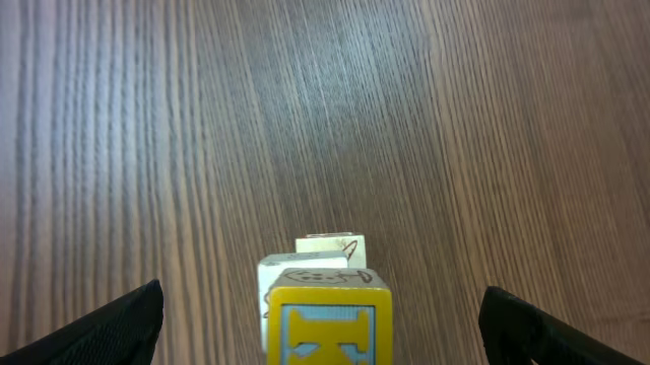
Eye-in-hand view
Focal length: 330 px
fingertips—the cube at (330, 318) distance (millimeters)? 17 millimeters from the fingertips.
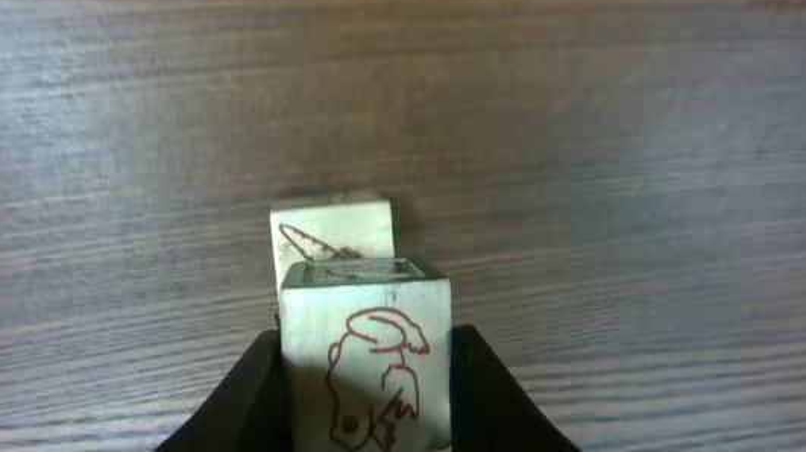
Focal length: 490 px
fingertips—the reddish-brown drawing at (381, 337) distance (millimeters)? 14 millimeters from the fingertips.
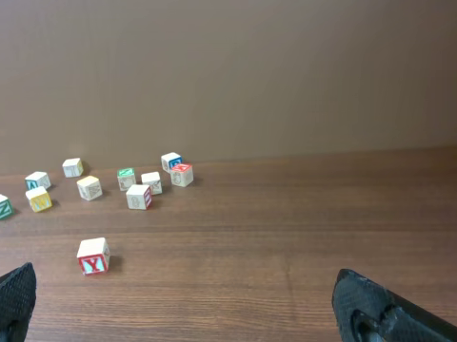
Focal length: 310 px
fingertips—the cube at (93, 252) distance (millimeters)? 299 millimeters from the fingertips.
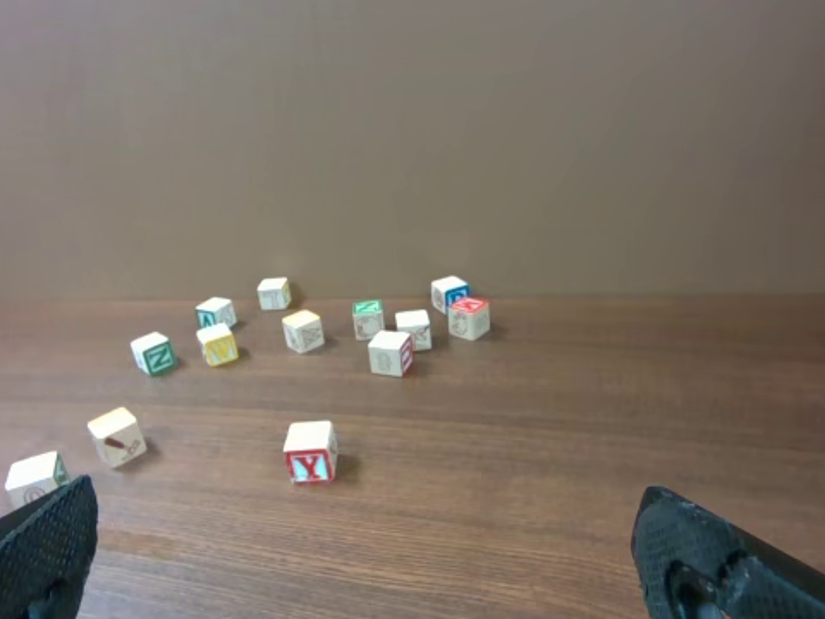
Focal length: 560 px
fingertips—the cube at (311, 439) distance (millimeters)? 294 millimeters from the fingertips.
